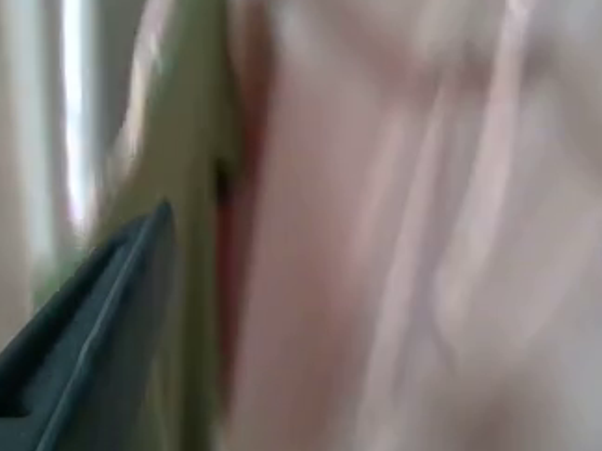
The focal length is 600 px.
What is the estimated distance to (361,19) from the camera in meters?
0.441

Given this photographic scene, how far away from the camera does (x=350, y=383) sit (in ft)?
2.282

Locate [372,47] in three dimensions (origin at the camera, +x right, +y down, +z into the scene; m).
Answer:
(0.054, -0.132, 0.452)

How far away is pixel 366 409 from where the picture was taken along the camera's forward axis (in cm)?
71.9

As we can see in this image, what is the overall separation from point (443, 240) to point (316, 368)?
9.24 inches

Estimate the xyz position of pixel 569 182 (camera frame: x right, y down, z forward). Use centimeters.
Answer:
(22.2, -3.5, 48.3)

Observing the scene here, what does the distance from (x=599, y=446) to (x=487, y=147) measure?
427 millimetres

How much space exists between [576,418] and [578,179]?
1.046 ft

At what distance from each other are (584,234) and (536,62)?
0.538 ft

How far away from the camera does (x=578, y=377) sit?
0.608 m

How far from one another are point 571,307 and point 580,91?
218mm

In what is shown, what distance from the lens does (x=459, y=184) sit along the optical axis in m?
0.507

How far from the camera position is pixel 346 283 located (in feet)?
1.965

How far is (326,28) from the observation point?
1.484 ft

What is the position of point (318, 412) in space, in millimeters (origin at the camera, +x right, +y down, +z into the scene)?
(22, 233, 738)

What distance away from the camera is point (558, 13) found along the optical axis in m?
0.419

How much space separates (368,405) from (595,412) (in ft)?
0.847

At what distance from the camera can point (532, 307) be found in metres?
0.567
